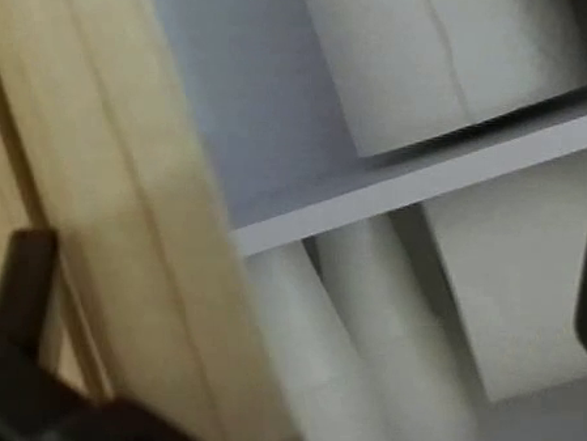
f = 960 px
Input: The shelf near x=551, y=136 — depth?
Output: Looks like 53.8 centimetres.
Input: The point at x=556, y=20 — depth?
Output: Looks like 61.9 centimetres.
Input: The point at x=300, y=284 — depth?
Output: Looks like 61.4 centimetres.
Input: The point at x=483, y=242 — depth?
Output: Looks like 60.7 centimetres.
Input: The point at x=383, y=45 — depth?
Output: Looks like 61.1 centimetres.
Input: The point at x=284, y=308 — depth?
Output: Looks like 61.0 centimetres.
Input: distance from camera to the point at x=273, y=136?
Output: It's about 74.2 centimetres away.
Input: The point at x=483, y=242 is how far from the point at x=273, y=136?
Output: Roughly 20.2 centimetres in a straight line.
